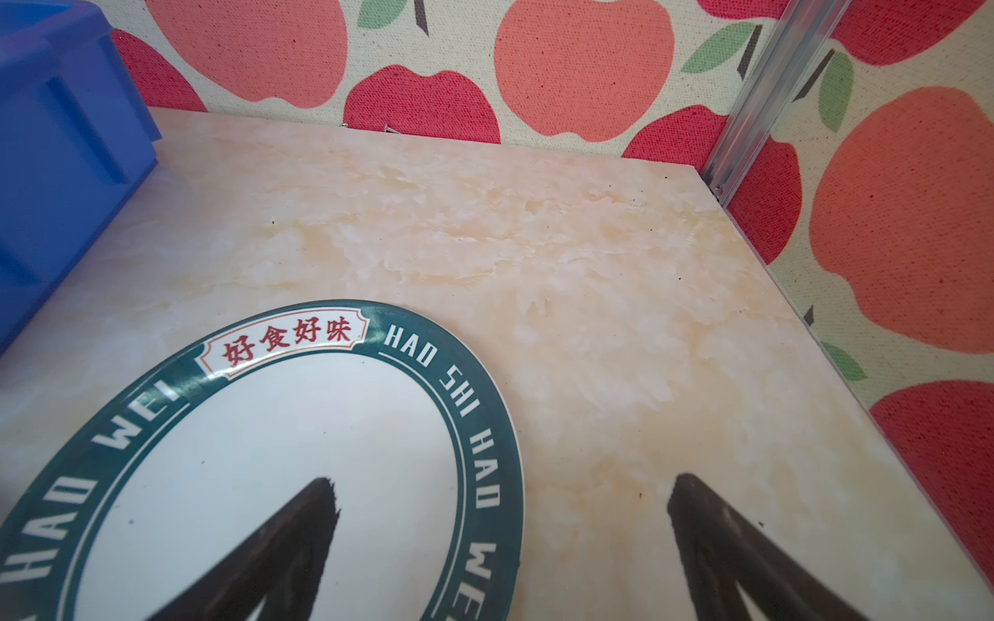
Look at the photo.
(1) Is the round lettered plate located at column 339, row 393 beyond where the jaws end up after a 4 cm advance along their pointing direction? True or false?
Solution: True.
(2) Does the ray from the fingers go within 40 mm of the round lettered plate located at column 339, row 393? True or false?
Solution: False.
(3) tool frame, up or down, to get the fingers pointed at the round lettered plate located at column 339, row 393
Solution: Down.
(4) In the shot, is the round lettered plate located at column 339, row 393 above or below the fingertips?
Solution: Above.
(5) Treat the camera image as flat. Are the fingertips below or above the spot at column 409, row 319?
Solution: Below.
